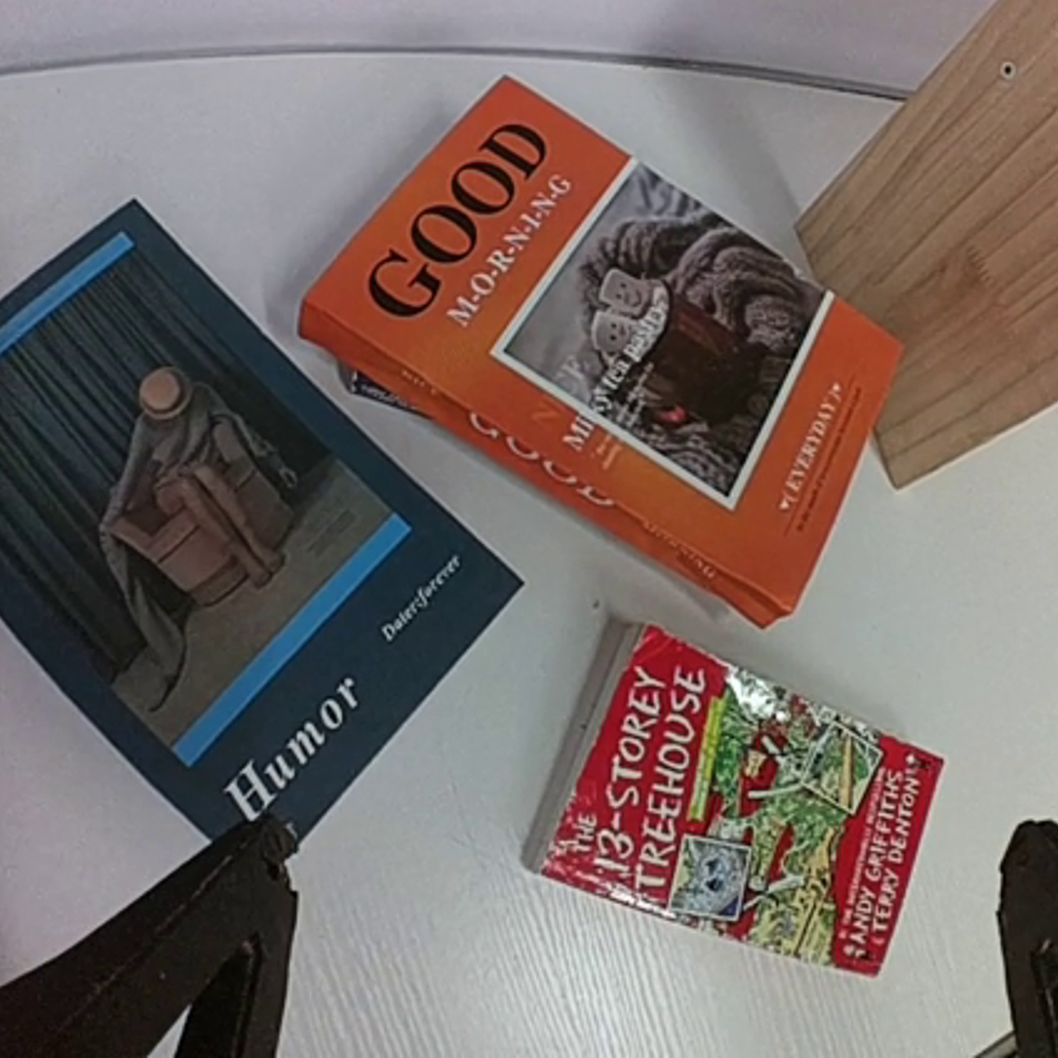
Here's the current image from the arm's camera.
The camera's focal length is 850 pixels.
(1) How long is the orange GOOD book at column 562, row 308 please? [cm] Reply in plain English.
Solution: Physically, the orange GOOD book at column 562, row 308 is about 26.7 cm in length.
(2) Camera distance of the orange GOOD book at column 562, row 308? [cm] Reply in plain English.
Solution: The range from the camera to the orange GOOD book at column 562, row 308 is 40.1 cm.
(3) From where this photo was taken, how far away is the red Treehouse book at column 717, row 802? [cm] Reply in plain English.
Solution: Seen from the camera, the red Treehouse book at column 717, row 802 lies at a depth of 38.7 cm.
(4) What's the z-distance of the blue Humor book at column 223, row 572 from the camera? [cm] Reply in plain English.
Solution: The camera sees the blue Humor book at column 223, row 572 at a depth of 32.0 cm.
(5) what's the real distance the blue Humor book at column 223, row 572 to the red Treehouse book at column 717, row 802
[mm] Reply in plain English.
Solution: The distance separating the blue Humor book at column 223, row 572 and the red Treehouse book at column 717, row 802 is roughly 251 mm.
